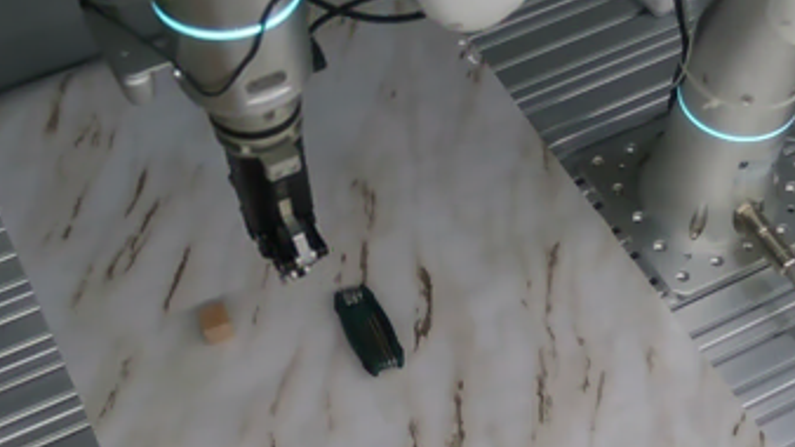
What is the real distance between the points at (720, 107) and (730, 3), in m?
0.110
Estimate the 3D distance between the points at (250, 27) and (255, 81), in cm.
4.3
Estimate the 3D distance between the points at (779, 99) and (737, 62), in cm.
6.7
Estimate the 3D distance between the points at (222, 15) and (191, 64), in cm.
5.8
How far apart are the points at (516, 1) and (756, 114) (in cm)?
46.0
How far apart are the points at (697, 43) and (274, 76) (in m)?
0.482
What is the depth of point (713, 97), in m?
1.057
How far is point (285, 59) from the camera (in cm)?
73.6
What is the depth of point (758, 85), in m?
1.024
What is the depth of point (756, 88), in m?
1.027
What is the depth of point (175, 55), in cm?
73.5
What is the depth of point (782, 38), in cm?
97.1
